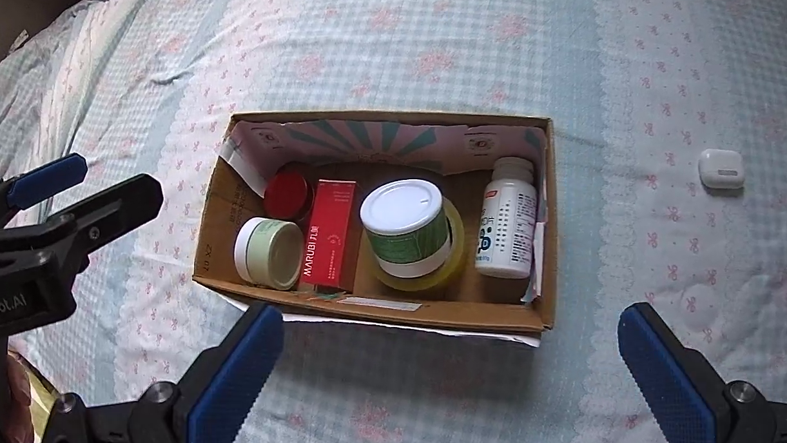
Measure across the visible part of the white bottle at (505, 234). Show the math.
True span: about 11.0 cm
Endpoints: (501, 277), (514, 157)
Span in the image = sqrt((514 - 501)^2 + (277 - 157)^2) = 121 px
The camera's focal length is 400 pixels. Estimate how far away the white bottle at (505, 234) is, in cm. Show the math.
Depth = focal length * true span / span in the image = 400 * 11.0 / 121 = 36.4 cm
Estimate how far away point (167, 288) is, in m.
0.410
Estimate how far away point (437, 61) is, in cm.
45.6
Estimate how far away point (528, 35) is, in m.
0.452
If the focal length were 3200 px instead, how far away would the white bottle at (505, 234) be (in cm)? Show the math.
Depth = focal length * true span / span in the image = 3200 * 11.0 / 121 = 290.9 cm
